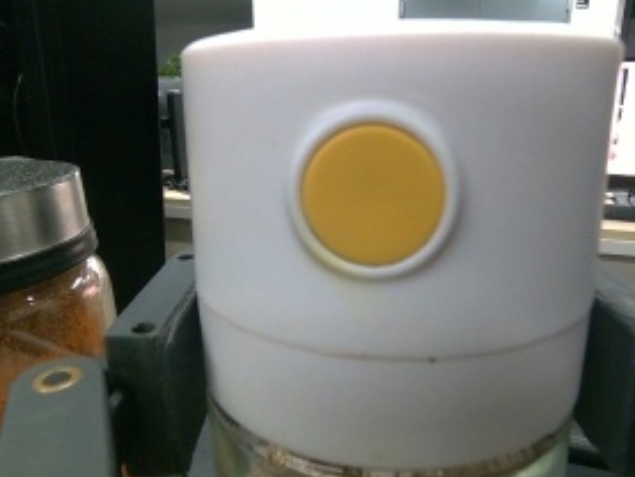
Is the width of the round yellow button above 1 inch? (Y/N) N
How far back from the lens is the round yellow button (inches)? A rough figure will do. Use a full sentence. Looking through the camera, the round yellow button is about 2 inches away.
